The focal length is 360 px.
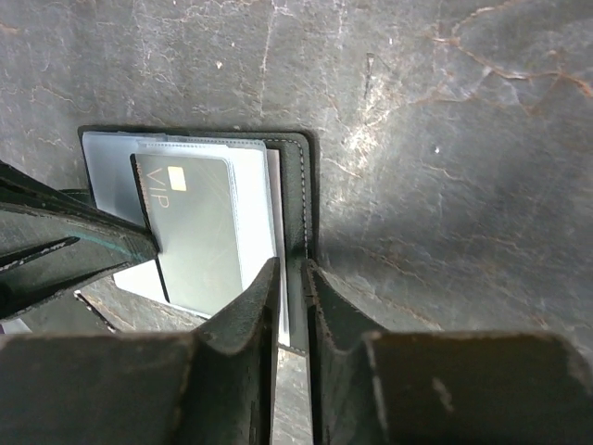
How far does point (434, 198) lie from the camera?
12.0cm

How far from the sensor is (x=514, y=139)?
0.102 meters

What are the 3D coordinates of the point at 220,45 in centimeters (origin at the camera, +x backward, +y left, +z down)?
(-14.6, 3.0, -7.2)

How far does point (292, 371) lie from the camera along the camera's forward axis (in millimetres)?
184

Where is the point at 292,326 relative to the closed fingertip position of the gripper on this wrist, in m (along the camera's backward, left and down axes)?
(-0.022, -0.001, 0.031)

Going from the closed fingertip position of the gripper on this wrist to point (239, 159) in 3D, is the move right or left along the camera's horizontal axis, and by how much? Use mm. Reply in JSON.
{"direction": "left", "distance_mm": 21}

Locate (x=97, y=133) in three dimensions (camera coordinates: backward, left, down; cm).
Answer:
(-20.0, 11.0, -5.0)

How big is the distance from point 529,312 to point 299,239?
0.085m

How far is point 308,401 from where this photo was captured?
0.607ft

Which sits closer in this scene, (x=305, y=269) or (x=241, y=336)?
(x=241, y=336)

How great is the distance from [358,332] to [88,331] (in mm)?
303

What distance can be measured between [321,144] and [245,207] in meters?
0.045

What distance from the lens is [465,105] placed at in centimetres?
10.6

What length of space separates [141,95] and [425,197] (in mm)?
146

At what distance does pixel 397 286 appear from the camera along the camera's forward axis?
0.449 feet

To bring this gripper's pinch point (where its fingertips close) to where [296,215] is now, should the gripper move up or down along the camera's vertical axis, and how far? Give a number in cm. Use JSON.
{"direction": "up", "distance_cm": 2.1}

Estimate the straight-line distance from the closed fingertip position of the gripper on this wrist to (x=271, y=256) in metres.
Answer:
0.014

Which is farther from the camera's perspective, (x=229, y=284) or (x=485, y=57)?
(x=229, y=284)

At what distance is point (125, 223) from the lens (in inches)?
7.27

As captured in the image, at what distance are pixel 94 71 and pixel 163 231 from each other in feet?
0.313

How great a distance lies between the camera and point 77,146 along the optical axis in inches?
8.99

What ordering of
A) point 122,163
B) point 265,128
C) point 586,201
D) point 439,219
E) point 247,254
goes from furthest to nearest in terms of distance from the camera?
point 122,163, point 247,254, point 265,128, point 439,219, point 586,201

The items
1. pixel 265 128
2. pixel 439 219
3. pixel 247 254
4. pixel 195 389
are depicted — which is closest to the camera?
pixel 195 389

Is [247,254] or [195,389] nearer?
[195,389]

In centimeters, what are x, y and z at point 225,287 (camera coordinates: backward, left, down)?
(-18.3, 3.5, 3.2)

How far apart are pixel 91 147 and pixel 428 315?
195 mm

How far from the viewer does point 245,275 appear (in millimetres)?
173
